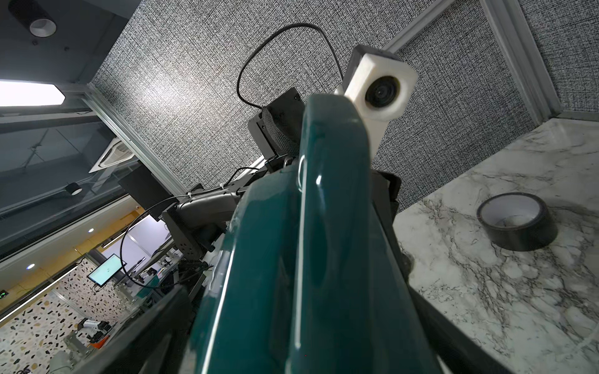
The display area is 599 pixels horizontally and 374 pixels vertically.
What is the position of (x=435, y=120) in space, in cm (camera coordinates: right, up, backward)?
(43.8, 16.7, -62.9)

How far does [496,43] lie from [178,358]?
862 millimetres

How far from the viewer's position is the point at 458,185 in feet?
1.880

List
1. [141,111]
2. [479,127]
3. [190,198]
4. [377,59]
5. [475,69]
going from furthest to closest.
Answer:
[141,111]
[479,127]
[475,69]
[190,198]
[377,59]

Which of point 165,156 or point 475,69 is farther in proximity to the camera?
point 165,156

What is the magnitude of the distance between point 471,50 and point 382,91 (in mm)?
673

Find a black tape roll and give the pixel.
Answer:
(515, 223)

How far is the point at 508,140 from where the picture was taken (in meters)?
0.625

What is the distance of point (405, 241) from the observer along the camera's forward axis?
55.5 cm

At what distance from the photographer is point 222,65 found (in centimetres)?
63.9

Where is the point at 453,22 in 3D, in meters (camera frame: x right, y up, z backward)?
(0.433, 0.390, -0.553)

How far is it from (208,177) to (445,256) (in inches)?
28.42

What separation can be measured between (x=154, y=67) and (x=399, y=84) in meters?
0.770

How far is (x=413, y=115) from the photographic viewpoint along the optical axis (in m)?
0.632

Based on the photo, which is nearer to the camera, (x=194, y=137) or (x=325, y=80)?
(x=325, y=80)

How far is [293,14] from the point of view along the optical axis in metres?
0.581

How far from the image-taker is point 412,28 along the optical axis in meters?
0.551

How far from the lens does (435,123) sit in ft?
2.072
